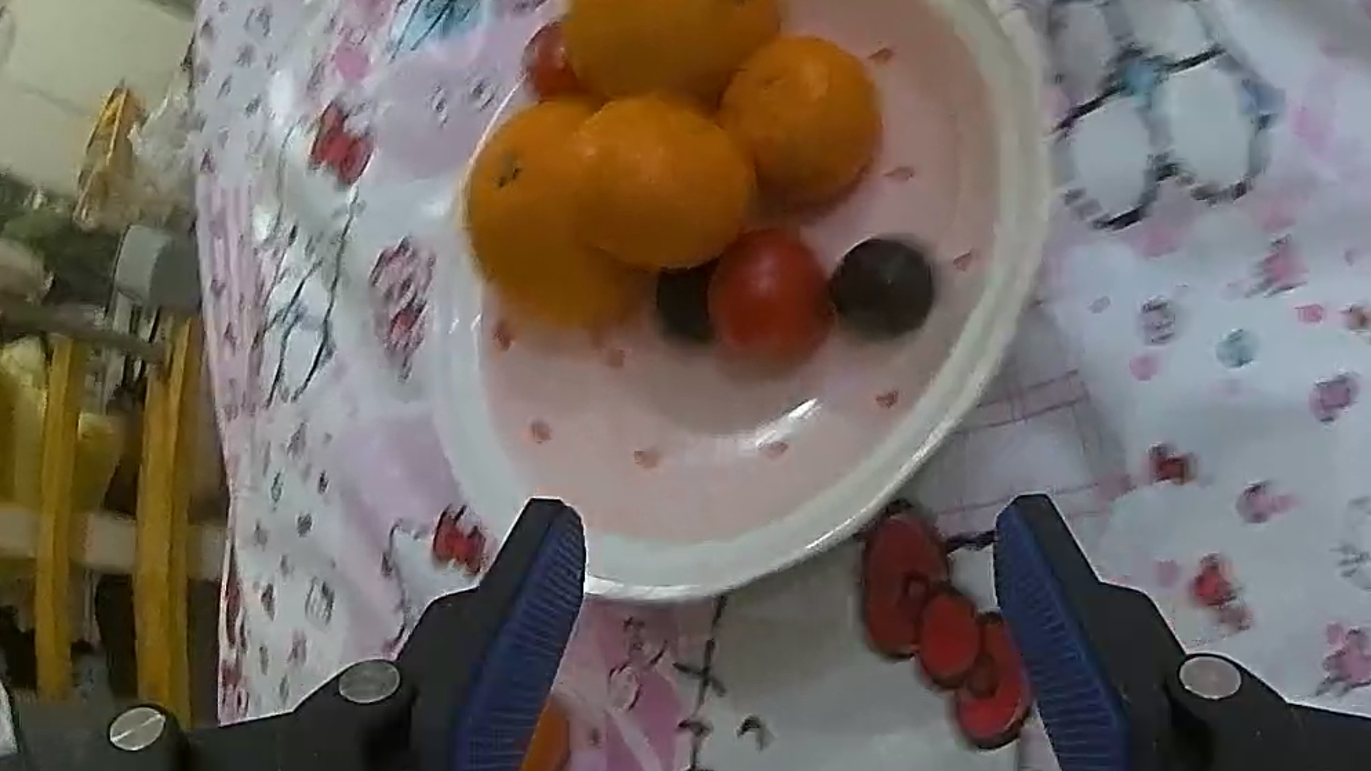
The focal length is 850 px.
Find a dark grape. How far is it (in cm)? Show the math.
Pixel: (887, 282)
Opposite edges: (835, 305), (933, 272)
Size in the image = √((933 - 835)² + (305 - 272)²) = 103 px
Physical size ≈ 2.4 cm
Depth = focal length × physical size / size in the image = 850 × 2.4 / 103 = 19.8 cm
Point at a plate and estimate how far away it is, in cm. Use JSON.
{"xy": [711, 475], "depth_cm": 21.4}
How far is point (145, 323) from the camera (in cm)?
159.9
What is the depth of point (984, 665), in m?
0.167
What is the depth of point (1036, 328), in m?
0.176
